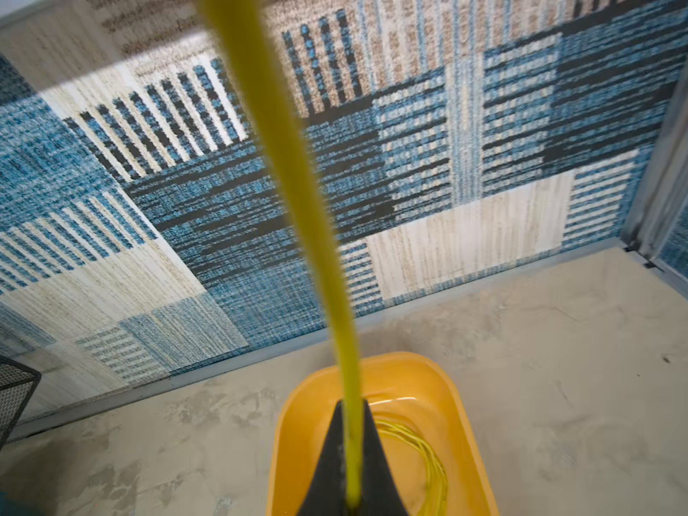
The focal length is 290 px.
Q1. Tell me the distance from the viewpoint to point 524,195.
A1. Roughly 343 mm.

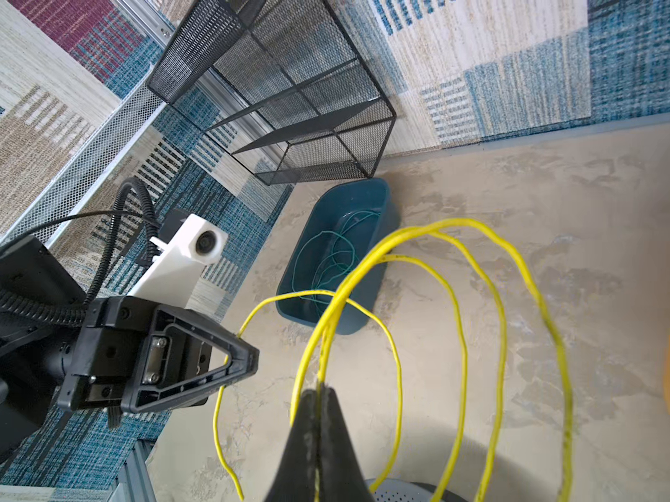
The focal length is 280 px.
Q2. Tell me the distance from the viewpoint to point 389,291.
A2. Roughly 421 mm.

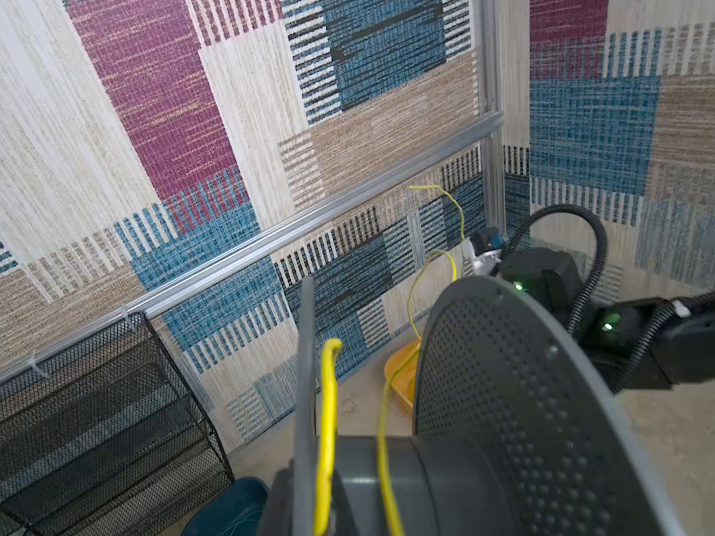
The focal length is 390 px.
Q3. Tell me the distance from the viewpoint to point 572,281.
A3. Roughly 441 mm.

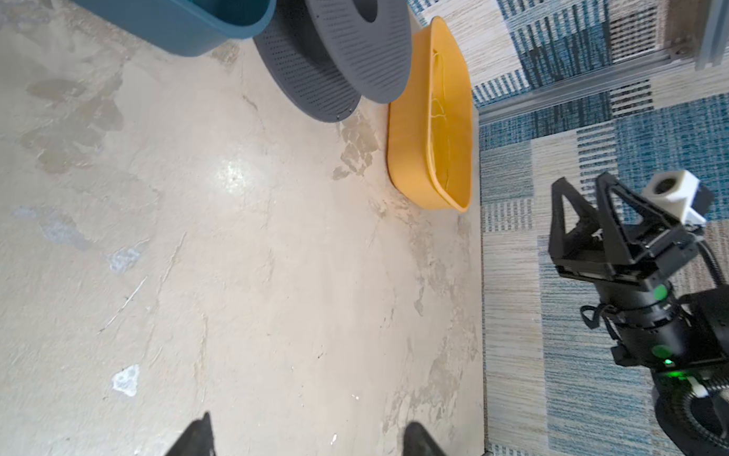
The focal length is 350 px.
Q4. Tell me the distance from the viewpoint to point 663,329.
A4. Roughly 405 mm.

